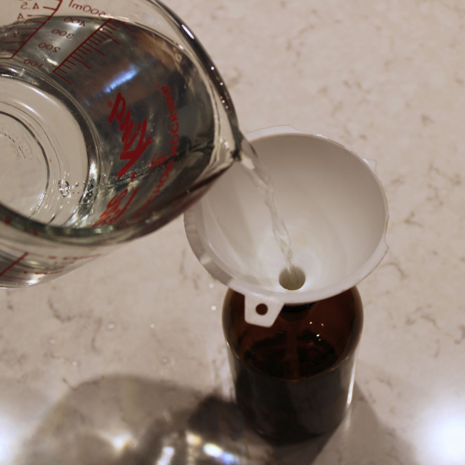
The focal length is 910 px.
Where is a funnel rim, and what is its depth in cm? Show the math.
Location: (286, 293)
Edge pixels: (198, 258), (386, 223)
Apparent span = √((386 − 198)² + (258 − 223)²) = 191 px
True span ≈ 9.1 cm
Distance = focal length × true span ÷ apparent span = 910 × 9.1 ÷ 191 = 43.4 cm
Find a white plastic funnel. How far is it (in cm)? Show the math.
Location: (308, 212)
Edge pixels: (200, 261), (381, 184)
Apparent span = √((381 − 200)² + (261 − 184)²) = 197 px
True span ≈ 10.3 cm
Distance = focal length × true span ÷ apparent span = 910 × 10.3 ÷ 197 = 47.6 cm
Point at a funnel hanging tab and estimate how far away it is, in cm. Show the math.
Location: (262, 310)
Edge pixels: (245, 309), (279, 311)
Apparent span = √((279 − 245)² + (311 − 309)²) = 34 px
True span ≈ 1.6 cm
Distance = focal length × true span ÷ apparent span = 910 × 1.6 ÷ 34 = 42.8 cm
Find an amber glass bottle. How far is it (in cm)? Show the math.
Location: (295, 364)
Edge pixels: (259, 431), (353, 287)
Apparent span = √((353 − 259)² + (431 − 287)²) = 172 px
True span ≈ 9.7 cm
Distance = focal length × true span ÷ apparent span = 910 × 9.7 ÷ 172 = 51.3 cm
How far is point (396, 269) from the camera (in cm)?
62.3
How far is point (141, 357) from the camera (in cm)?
60.6
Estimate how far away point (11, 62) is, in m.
0.505
